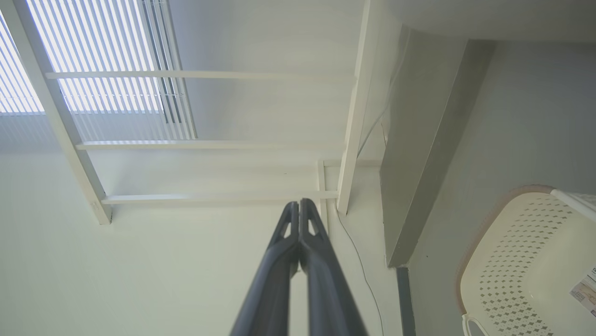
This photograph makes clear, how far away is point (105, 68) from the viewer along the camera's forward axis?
0.720m

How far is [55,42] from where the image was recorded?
655mm

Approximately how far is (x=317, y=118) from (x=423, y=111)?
1.458ft

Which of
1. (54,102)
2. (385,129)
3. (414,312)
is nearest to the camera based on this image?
(54,102)

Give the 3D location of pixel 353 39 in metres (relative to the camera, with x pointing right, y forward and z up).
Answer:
(0.214, 0.857, 0.561)

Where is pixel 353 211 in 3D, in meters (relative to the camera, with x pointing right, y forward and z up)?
(0.230, 0.940, -0.098)

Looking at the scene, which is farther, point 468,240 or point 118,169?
point 118,169

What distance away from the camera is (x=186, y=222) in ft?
2.824

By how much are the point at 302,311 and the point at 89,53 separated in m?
1.111

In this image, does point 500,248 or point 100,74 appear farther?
point 100,74

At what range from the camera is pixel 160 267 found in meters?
0.807

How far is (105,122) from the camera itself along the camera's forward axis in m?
0.922

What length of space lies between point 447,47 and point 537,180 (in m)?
0.378

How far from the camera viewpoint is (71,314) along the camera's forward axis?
72.9 cm

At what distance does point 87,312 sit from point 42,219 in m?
0.388

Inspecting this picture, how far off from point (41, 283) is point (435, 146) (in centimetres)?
135.4

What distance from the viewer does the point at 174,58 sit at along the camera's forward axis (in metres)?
0.723

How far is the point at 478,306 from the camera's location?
43.5cm

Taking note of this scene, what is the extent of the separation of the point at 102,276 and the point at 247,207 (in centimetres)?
55.1

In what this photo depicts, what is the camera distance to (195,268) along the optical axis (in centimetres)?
82.1

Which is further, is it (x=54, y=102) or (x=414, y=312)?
(x=414, y=312)

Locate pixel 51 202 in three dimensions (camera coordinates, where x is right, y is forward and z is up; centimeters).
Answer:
(-92.1, 81.9, -5.4)

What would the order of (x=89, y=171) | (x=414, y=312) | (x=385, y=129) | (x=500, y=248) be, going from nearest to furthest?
1. (x=500, y=248)
2. (x=89, y=171)
3. (x=414, y=312)
4. (x=385, y=129)
